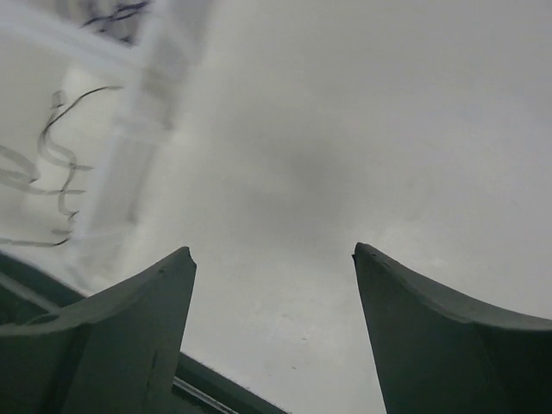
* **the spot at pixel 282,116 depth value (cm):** 28.6
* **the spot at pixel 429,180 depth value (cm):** 27.9
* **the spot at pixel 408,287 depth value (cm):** 9.3
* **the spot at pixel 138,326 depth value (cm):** 8.9
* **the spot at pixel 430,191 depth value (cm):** 27.9
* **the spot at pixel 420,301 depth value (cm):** 8.4
